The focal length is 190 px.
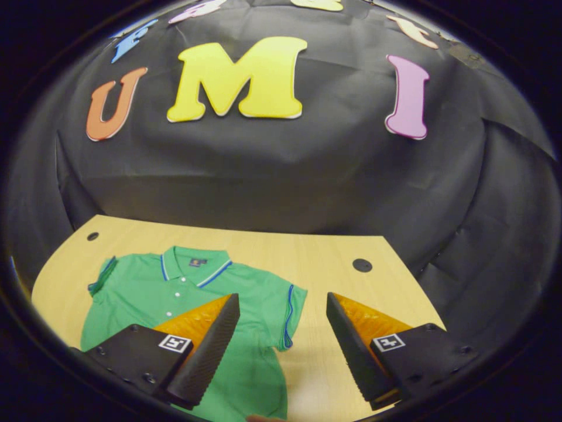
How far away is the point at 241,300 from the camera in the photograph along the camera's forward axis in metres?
0.31

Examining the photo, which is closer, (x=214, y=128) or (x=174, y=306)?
(x=174, y=306)

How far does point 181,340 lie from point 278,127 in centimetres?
44.5

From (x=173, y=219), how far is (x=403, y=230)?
0.76 metres

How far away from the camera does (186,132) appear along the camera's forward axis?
15.62 inches

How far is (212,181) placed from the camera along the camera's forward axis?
46.5 centimetres

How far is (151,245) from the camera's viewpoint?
0.43 metres

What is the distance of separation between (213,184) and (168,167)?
143 mm

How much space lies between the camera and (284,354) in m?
0.21

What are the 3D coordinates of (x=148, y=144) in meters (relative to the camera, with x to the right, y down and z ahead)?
(-0.369, -0.215, 0.401)

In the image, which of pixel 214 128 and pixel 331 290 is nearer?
pixel 331 290

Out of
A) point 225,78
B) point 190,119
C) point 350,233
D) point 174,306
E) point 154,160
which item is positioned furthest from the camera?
point 350,233

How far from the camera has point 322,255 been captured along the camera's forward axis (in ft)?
1.54

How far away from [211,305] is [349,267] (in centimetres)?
38.8

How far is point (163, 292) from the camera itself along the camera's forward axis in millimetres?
295

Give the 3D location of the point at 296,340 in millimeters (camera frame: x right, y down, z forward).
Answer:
(25, 239, 239)

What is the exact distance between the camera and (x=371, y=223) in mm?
535

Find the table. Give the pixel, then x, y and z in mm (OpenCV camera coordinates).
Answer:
(315, 258), at (89, 137, 458)
